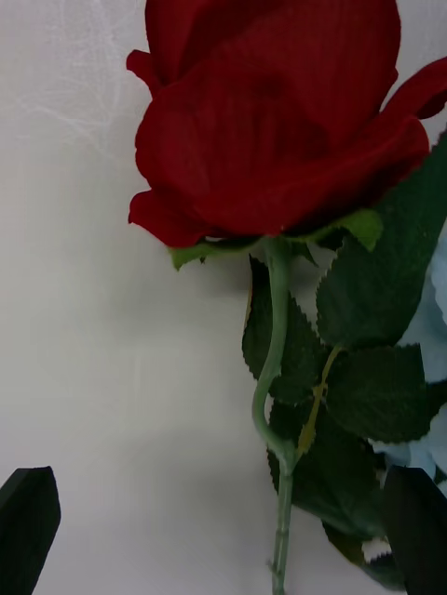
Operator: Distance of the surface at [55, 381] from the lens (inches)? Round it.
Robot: 6 in.
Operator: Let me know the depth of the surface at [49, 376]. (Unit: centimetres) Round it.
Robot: 15 cm.
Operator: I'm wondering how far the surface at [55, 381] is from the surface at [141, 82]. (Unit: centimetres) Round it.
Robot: 12 cm.
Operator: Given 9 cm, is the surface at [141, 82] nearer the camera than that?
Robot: No.
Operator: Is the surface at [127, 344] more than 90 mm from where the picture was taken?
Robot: Yes.
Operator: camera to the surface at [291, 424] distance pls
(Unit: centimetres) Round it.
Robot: 15 cm.
